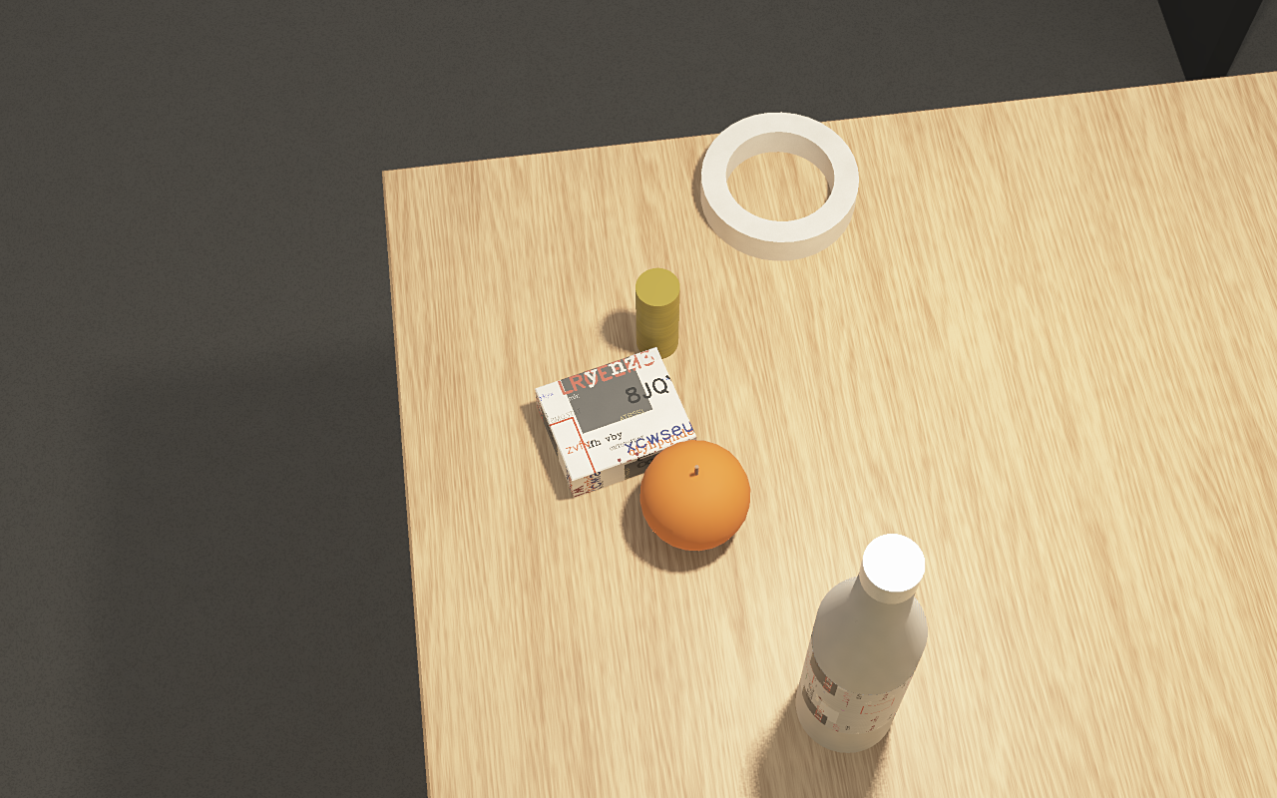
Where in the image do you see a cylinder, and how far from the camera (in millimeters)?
[657, 311], 1066 millimeters

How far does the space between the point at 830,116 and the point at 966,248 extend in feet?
3.665

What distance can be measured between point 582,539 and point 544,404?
3.57 inches

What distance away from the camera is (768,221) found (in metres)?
1.145

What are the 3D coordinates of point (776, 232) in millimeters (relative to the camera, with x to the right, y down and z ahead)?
(95, -114, 1141)

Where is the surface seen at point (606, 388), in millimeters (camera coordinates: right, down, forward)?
(-21, -7, 1082)

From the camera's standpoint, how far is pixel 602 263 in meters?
1.158

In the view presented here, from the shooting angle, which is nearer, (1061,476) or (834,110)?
(1061,476)

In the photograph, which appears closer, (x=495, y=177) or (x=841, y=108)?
(x=495, y=177)

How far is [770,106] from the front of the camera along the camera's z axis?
88.67 inches

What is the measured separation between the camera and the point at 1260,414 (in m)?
1.101

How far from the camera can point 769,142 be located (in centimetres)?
119.0

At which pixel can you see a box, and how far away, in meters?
[613,420], 1.071 meters

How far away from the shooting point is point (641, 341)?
1110 millimetres

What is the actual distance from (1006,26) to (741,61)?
0.374 metres

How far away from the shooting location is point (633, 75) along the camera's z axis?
227.8cm

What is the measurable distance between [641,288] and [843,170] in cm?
19.4

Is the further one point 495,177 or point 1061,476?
point 495,177

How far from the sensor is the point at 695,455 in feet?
3.350
